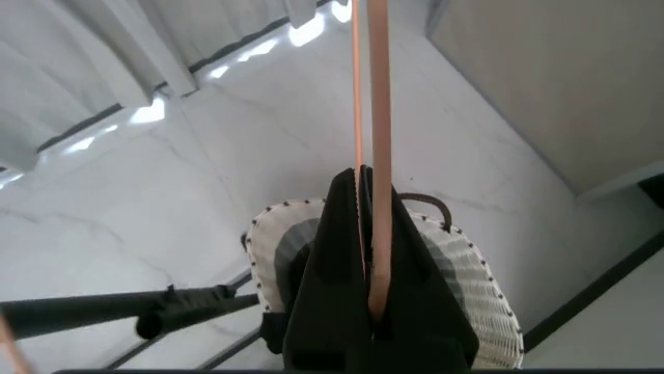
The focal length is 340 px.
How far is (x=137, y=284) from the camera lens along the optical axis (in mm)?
1009

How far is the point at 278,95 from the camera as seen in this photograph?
1.171 metres

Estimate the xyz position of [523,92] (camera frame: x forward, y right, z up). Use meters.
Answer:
(1.058, 0.618, 0.302)

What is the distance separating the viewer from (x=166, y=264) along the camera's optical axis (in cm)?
102.3

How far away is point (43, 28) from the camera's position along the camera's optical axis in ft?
2.709

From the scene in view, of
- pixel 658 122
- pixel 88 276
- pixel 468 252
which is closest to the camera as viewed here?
pixel 468 252

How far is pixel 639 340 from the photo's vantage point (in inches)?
31.26

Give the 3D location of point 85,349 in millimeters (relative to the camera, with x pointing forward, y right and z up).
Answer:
(958, -704, -467)

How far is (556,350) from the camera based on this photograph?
88.9cm

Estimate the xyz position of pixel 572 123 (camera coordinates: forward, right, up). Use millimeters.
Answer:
(983, 721, 192)

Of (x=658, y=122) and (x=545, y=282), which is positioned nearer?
(x=658, y=122)

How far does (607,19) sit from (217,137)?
3.665 ft

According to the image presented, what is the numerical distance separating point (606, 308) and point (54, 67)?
1.687m

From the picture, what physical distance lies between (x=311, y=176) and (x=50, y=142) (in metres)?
0.858

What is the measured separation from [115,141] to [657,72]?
1511mm

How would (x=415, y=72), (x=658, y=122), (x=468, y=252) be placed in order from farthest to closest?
(x=415, y=72) > (x=658, y=122) > (x=468, y=252)

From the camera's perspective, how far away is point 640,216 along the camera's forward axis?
1097mm

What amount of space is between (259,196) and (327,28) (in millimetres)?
678

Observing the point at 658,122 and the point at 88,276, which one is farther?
the point at 88,276

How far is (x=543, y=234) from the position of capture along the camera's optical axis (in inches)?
42.22

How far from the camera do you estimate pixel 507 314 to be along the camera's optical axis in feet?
1.952

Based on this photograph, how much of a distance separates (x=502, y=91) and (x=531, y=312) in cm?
71.1

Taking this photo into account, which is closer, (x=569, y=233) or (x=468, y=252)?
(x=468, y=252)
